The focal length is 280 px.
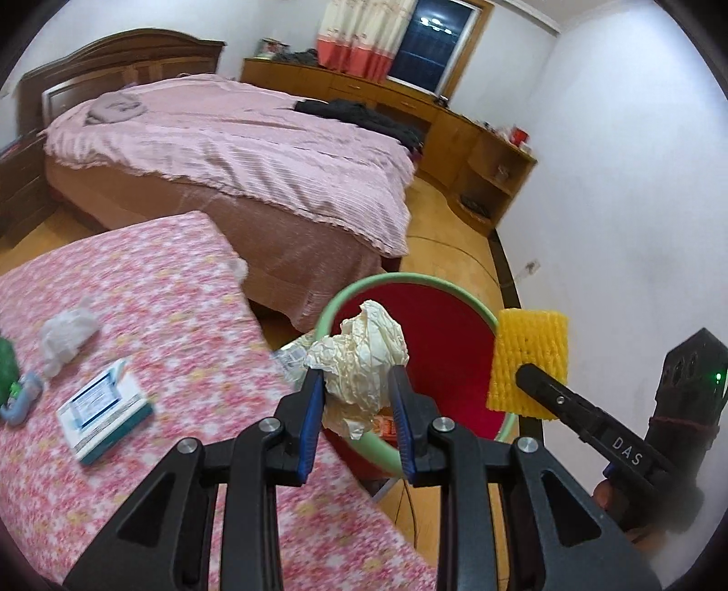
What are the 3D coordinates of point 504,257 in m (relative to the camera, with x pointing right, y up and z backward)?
(0.996, 0.296, -1.744)

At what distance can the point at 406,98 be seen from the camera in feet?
7.235

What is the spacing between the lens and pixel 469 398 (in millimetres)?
359

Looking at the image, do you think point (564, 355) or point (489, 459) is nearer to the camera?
point (489, 459)

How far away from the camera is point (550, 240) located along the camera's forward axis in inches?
49.79

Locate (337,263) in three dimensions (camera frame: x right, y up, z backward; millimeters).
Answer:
(-55, 88, -666)

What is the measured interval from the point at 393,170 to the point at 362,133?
16.62 inches

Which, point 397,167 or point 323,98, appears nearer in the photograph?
point 397,167

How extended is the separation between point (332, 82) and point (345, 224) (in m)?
2.628

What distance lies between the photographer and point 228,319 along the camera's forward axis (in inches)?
9.67

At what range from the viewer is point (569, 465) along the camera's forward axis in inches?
24.17

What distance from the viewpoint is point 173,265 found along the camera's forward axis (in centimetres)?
26.8

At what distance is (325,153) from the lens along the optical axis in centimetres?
80.0

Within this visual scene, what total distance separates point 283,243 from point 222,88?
6.169 ft

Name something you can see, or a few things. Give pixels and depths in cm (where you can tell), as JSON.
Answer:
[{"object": "small teal-edged box", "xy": [105, 412]}, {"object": "net", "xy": [528, 359]}, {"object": "blue toy", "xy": [21, 398]}, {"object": "crumpled cream paper ball", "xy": [360, 359], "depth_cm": 10.6}, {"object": "pink floral table", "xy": [137, 318], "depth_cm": 20.9}, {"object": "pink cover", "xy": [228, 150], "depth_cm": 64.5}]

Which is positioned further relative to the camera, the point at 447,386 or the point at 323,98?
the point at 323,98

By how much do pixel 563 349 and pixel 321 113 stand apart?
61.48 inches

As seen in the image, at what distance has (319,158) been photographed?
0.754 m
